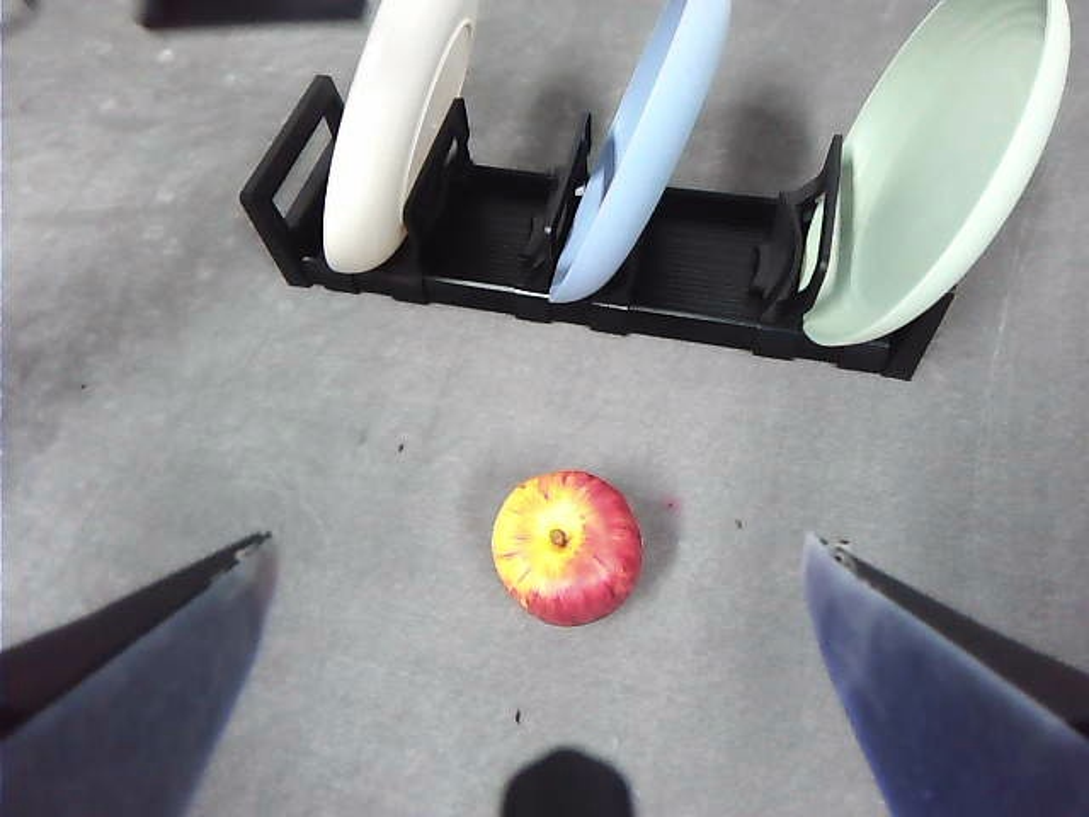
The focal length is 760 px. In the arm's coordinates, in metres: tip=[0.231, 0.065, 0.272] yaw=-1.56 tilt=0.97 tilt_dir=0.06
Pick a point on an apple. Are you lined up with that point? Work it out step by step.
Apple: pixel (565, 545)
Where the gripper would land if lowered vertically: (590, 789)
Error right in the image ≈ -0.008 m
Error up in the image ≈ 0.090 m
Image right, in the arm's axes = (cos(yaw), sin(yaw)) = (cos(-1.56), sin(-1.56)) = (0.011, -1.000)
Image up, in the arm's axes = (-sin(yaw), cos(yaw)) = (1.000, 0.011)
Move = error right × image right + error up × image up = -0.008 × (0.011, -1.000) + 0.090 × (1.000, 0.011) = (0.090, 0.009) m
Goal = tip + move = (0.231, 0.065) + (0.090, 0.009) = (0.321, 0.074) m
Distance to move = √(0.090² + 0.009²) = 0.090 m
Lined up (within 0.02 m)? 0.090 ≥ 0.02, so no
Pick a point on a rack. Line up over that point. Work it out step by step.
Rack: pixel (496, 230)
Where the gripper would land if lowered vertically: (590, 789)
Error right in the image ≈ -0.058 m
Error up in the image ≈ 0.340 m
Image right, in the arm's axes = (cos(yaw), sin(yaw)) = (cos(-1.56), sin(-1.56)) = (0.011, -1.000)
Image up, in the arm's axes = (-sin(yaw), cos(yaw)) = (1.000, 0.011)
Move = error right × image right + error up × image up = -0.058 × (0.011, -1.000) + 0.340 × (1.000, 0.011) = (0.339, 0.062) m
Goal = tip + move = (0.231, 0.065) + (0.339, 0.062) = (0.570, 0.127) m
Distance to move = √(0.339² + 0.062²) = 0.345 m
Lined up before the move (within 0.02 m)? 0.345 ≥ 0.02, so no
